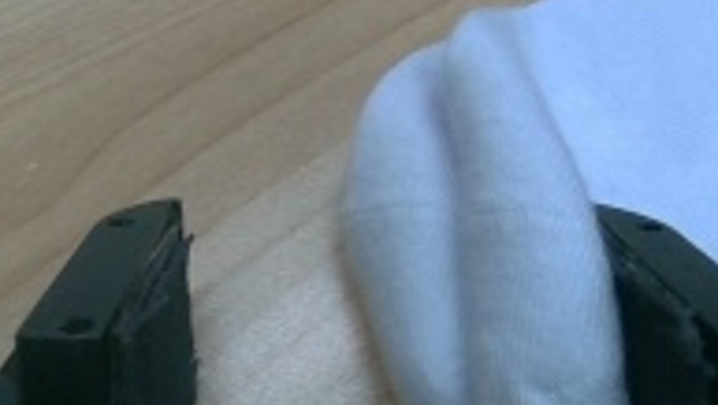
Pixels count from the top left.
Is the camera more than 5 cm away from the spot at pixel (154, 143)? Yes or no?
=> Yes.
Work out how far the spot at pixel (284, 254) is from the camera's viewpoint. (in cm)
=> The spot at pixel (284, 254) sits about 11.8 cm away.
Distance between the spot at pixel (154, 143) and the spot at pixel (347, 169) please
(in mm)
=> About 30 mm apart.
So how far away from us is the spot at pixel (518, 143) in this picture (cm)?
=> That's 9.4 cm.
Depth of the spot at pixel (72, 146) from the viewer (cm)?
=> That's 12.4 cm.
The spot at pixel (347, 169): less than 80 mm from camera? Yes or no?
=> No.
